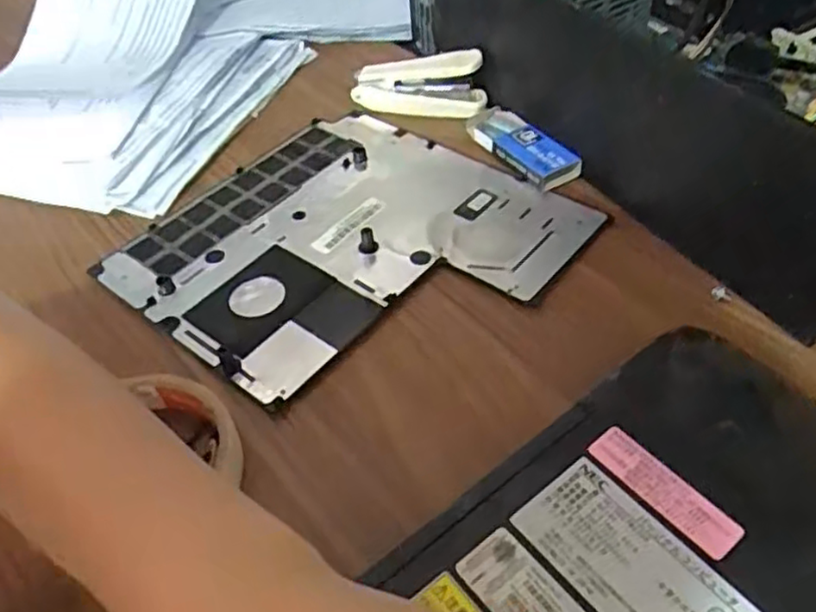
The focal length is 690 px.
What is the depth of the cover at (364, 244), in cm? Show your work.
Edges: (93, 274), (605, 217)
True size ≈ 29.5 cm
Apparent size = sqrt((605 - 93)^2 + (274 - 217)^2) = 515 px
Depth = focal length * true size / apparent size = 690 * 29.5 / 515 = 39.5 cm
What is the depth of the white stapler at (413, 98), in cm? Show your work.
Edges: (358, 104), (482, 90)
True size ≈ 8.6 cm
Apparent size = sqrt((482 - 358)^2 + (104 - 90)^2) = 125 px
Depth = focal length * true size / apparent size = 690 * 8.6 / 125 = 47.5 cm
